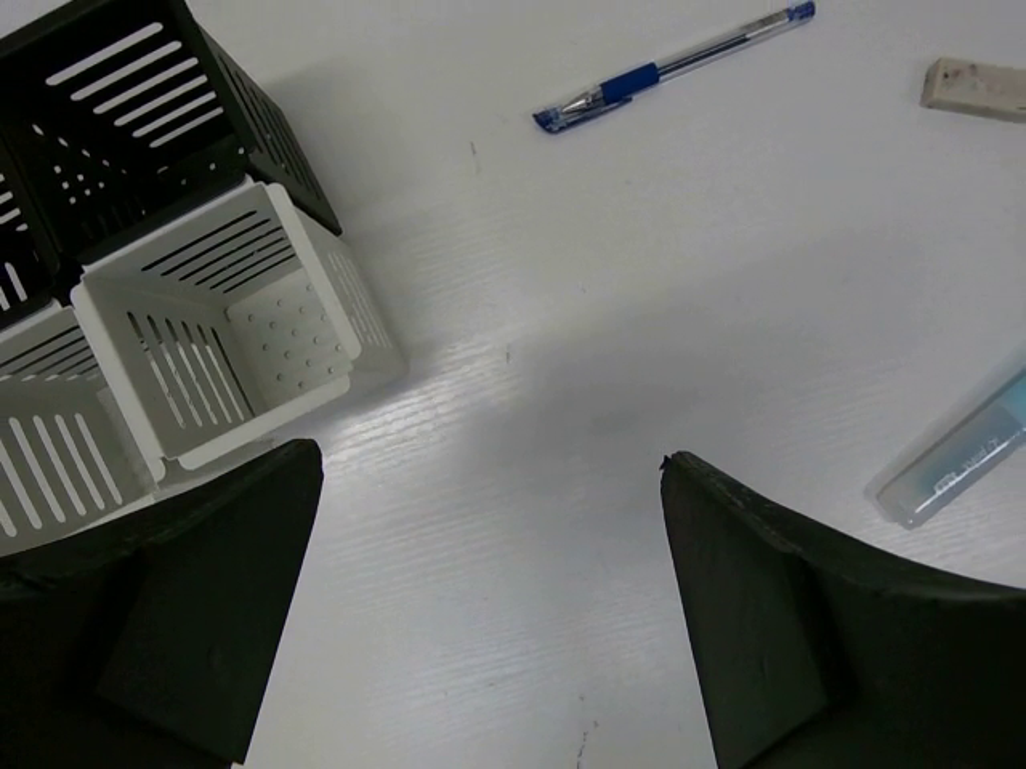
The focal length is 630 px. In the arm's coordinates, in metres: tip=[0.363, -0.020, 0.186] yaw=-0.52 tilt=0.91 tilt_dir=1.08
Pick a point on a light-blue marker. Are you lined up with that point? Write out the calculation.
Light-blue marker: pixel (962, 457)
Where the gripper would land if lowered straight down: (514, 431)
Offset right in the picture ≈ 0.219 m
Offset up in the picture ≈ -0.010 m
Picture right, in the arm's axes = (cos(yaw), sin(yaw)) = (cos(-0.52), sin(-0.52)) = (0.868, -0.497)
Picture up, in the arm's axes = (-sin(yaw), cos(yaw)) = (0.497, 0.868)
Move = offset right × picture right + offset up × picture up = 0.219 × (0.868, -0.497) + (-0.010) × (0.497, 0.868) = (0.185, -0.118) m
Goal = tip + move = (0.363, -0.020) + (0.185, -0.118) = (0.548, -0.138) m
Distance to move = √(0.185² + (-0.118)²) = 0.219 m
Lined up (within 0.02 m)? 0.219 ≥ 0.02, so no
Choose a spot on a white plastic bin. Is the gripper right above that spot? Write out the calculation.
White plastic bin: pixel (225, 321)
Where the gripper would land if lowered straight down: (514, 431)
Offset right in the picture ≈ -0.149 m
Offset up in the picture ≈ 0.054 m
Picture right, in the arm's axes = (cos(yaw), sin(yaw)) = (cos(-0.52), sin(-0.52)) = (0.868, -0.497)
Picture up, in the arm's axes = (-sin(yaw), cos(yaw)) = (0.497, 0.868)
Move = offset right × picture right + offset up × picture up = -0.149 × (0.868, -0.497) + 0.054 × (0.497, 0.868) = (-0.102, 0.121) m
Goal = tip + move = (0.363, -0.020) + (-0.102, 0.121) = (0.261, 0.101) m
Distance to move = √((-0.102)² + 0.121²) = 0.158 m
Lined up (within 0.02 m)? 0.158 ≥ 0.02, so no
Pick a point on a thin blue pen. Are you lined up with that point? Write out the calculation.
Thin blue pen: pixel (674, 68)
Where the gripper would land if lowered straight down: (514, 431)
Offset right in the picture ≈ 0.078 m
Offset up in the picture ≈ 0.183 m
Picture right, in the arm's axes = (cos(yaw), sin(yaw)) = (cos(-0.52), sin(-0.52)) = (0.868, -0.497)
Picture up, in the arm's axes = (-sin(yaw), cos(yaw)) = (0.497, 0.868)
Move = offset right × picture right + offset up × picture up = 0.078 × (0.868, -0.497) + 0.183 × (0.497, 0.868) = (0.159, 0.120) m
Goal = tip + move = (0.363, -0.020) + (0.159, 0.120) = (0.522, 0.100) m
Distance to move = √(0.159² + 0.120²) = 0.199 m
Lined up (within 0.02 m)? 0.199 ≥ 0.02, so no
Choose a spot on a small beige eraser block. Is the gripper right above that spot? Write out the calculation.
Small beige eraser block: pixel (975, 88)
Where the gripper would land if lowered straight down: (514, 431)
Offset right in the picture ≈ 0.222 m
Offset up in the picture ≈ 0.169 m
Picture right, in the arm's axes = (cos(yaw), sin(yaw)) = (cos(-0.52), sin(-0.52)) = (0.868, -0.497)
Picture up, in the arm's axes = (-sin(yaw), cos(yaw)) = (0.497, 0.868)
Move = offset right × picture right + offset up × picture up = 0.222 × (0.868, -0.497) + 0.169 × (0.497, 0.868) = (0.277, 0.036) m
Goal = tip + move = (0.363, -0.020) + (0.277, 0.036) = (0.640, 0.016) m
Distance to move = √(0.277² + 0.036²) = 0.279 m
Lined up (within 0.02 m)? 0.279 ≥ 0.02, so no
